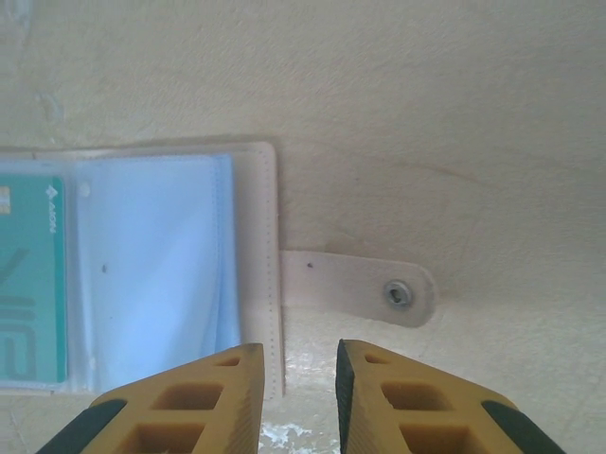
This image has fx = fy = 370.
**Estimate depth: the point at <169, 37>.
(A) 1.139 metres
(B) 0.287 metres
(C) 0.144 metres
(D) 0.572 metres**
C

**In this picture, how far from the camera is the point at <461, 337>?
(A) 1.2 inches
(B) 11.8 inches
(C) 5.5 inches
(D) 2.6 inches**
C

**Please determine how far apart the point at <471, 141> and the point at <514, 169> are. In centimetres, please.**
1.8 centimetres

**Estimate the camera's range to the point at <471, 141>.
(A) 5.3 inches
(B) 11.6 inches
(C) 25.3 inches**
A

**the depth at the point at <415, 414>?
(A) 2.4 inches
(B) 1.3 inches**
A

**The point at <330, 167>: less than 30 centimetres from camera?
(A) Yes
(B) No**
A

